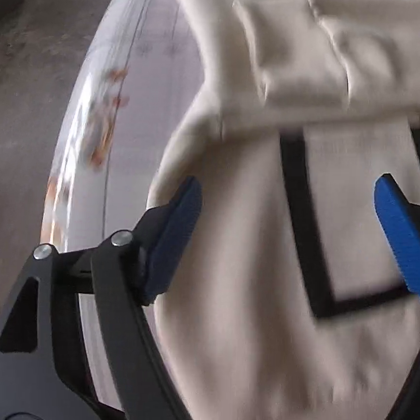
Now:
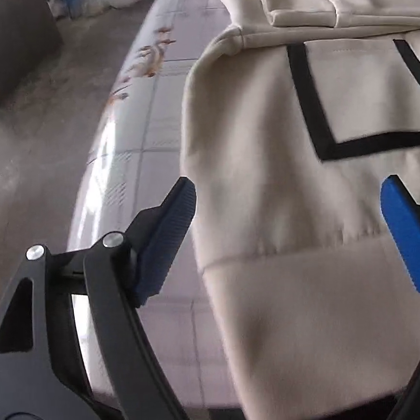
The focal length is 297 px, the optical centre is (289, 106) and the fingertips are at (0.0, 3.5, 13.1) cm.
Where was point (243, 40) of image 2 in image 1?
[222, 132]
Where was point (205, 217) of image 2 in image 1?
[195, 394]
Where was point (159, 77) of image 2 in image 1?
[109, 173]
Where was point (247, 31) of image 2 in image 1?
[228, 114]
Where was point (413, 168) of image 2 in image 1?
[411, 327]
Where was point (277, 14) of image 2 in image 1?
[271, 83]
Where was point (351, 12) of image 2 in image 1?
[367, 88]
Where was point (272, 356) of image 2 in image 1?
out of view
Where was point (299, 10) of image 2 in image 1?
[301, 75]
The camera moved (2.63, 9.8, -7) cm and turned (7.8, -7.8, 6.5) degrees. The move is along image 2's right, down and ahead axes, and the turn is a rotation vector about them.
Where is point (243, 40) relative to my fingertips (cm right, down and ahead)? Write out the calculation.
Same point in image 1: (222, 132)
Lens distortion: small
Without the rotation = (222, 132) rotated by (-7.8, 7.8, -6.5) degrees = (268, 178)
Parallax in y = 178 - 40 = 138 px
Pixels from centre = 178 - 106 = 72 px
Depth = (focal length * move down - pixels from centre * move ahead) / parallax = (297 * 9.8 - 72 * (-7)) / 138 = (2910.6 - (-504)) / 138 = 3414.6 / 138 = 24.7 cm
Right of the camera = (x - centre x) * depth / focal length = (243 - 289) * 24.7 / 297 = -3.8 cm
Down from the camera = (y - centre y) * depth / focal length = (40 - 106) * 24.7 / 297 = -5.5 cm
From the fingertips = (right, down, depth) - fingertips = (-3.8, -5.5, 24.7) - (0.0, 3.5, 13.1) = (-3.8, -9.0, 11.6) cm
If I closed now, would that point be between the fingertips? no
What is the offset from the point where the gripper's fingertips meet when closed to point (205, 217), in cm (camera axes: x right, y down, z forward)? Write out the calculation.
Same point in image 1: (195, 394)
Lens distortion: too large to triangulate
Depth: about 15.3 cm
Right of the camera: about -4.7 cm
Down from the camera: about 6.2 cm
From the fingertips = (right, down, depth) - fingertips = (-4.7, 6.2, 15.3) - (0.0, 3.5, 13.1) = (-4.7, 2.7, 2.2) cm
If I closed now, would that point be between the fingertips? no
